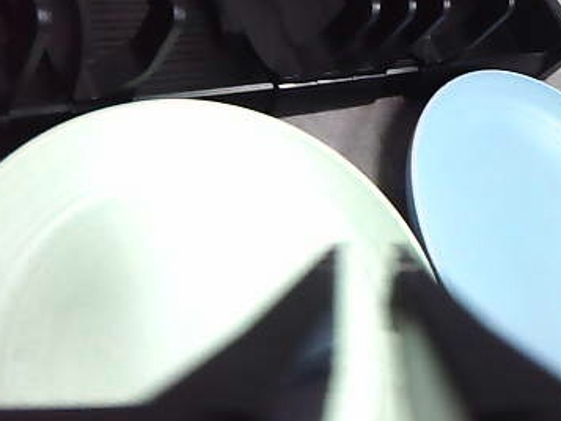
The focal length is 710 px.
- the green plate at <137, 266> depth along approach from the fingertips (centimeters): 12.7
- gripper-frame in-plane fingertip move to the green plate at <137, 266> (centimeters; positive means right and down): (-8.9, 7.8)
